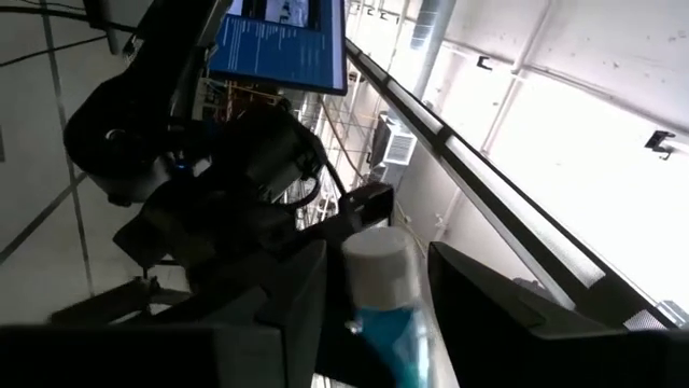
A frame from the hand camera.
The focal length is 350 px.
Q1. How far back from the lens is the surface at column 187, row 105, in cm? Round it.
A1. 28 cm.

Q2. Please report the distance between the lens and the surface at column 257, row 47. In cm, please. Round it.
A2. 79 cm.

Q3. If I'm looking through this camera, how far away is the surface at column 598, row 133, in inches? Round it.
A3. 71 in.

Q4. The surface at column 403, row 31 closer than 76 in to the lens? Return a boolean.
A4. False

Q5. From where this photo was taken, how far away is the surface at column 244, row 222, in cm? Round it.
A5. 18 cm.

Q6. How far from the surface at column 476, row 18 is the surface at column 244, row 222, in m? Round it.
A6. 3.27 m.

